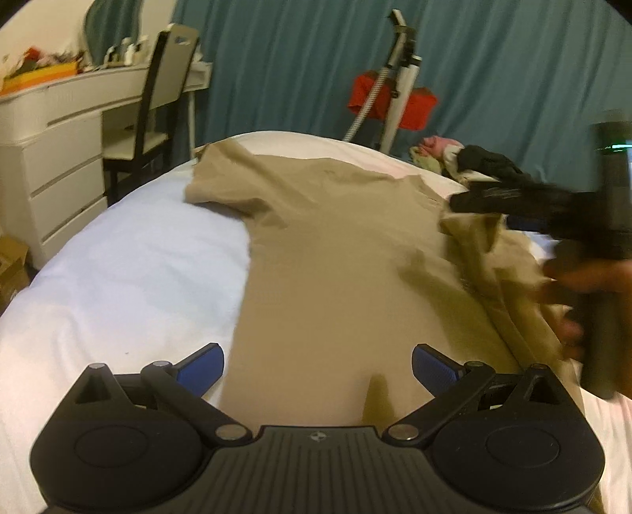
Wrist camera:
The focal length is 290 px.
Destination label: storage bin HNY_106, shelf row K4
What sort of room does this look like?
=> A bedroom
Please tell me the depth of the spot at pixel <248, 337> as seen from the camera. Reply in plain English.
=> The spot at pixel <248, 337> sits 194 millimeters from the camera.
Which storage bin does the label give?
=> HNY_106
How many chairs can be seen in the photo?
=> There is one chair.
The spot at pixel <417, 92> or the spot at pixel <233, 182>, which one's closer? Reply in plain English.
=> Comparing the spot at pixel <233, 182> and the spot at pixel <417, 92>, the smaller distance from the camera belongs to the spot at pixel <233, 182>.
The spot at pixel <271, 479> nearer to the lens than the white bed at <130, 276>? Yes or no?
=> Yes.
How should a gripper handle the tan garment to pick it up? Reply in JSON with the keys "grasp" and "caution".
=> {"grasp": "pinch a fold or an edge of the fabric and lift slowly", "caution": "avoid catching the white sheet underneath"}
